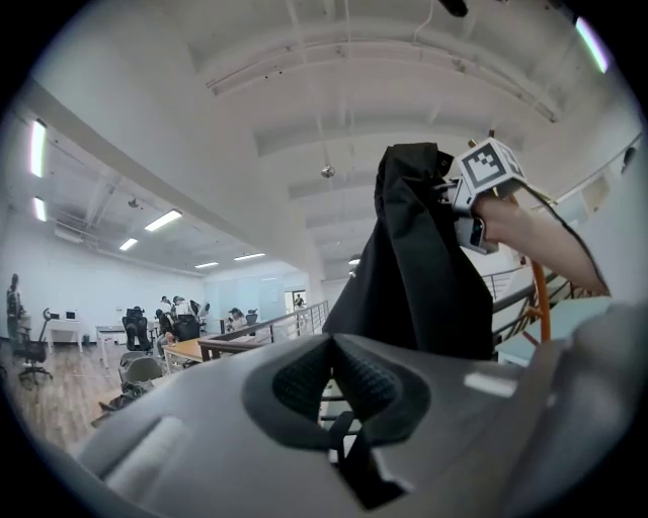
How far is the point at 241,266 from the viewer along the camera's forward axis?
215.37 inches

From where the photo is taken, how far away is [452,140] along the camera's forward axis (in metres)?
2.074

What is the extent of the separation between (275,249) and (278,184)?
4.586ft

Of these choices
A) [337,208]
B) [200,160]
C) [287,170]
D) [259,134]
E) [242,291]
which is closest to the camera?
[200,160]

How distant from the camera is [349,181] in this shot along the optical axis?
3.371 m

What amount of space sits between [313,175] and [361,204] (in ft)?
6.270

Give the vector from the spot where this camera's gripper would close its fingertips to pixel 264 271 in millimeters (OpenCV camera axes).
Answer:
(-2409, 449, 5427)

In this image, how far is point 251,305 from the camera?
5.061 meters

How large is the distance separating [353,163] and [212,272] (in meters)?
6.343

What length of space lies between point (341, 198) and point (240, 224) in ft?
9.781

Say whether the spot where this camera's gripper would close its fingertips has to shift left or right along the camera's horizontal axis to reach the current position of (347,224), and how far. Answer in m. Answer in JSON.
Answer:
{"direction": "right", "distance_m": 0.655}

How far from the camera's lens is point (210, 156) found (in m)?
1.130

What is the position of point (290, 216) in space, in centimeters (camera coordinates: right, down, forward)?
(-92.0, -103.1, 356.8)

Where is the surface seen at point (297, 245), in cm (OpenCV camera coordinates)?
(-81.4, -34.7, 396.4)

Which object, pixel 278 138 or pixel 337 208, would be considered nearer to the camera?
pixel 278 138

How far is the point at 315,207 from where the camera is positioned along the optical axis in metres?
4.241

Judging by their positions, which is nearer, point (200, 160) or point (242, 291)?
point (200, 160)

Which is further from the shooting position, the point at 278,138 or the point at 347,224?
the point at 347,224

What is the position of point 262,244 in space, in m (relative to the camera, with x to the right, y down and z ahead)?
(-1.005, -0.218, 2.239)

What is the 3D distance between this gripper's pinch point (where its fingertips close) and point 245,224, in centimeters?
206.0

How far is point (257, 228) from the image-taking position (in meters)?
2.099

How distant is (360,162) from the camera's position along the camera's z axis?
9.317ft

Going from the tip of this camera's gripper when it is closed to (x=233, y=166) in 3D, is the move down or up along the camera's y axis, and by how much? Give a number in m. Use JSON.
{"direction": "up", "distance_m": 1.173}

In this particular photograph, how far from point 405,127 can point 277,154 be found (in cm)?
219.3

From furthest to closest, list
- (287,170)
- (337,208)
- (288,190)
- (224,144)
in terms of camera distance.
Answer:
(337,208), (288,190), (287,170), (224,144)

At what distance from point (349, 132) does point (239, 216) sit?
2.058m

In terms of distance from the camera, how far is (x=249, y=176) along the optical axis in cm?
187.5
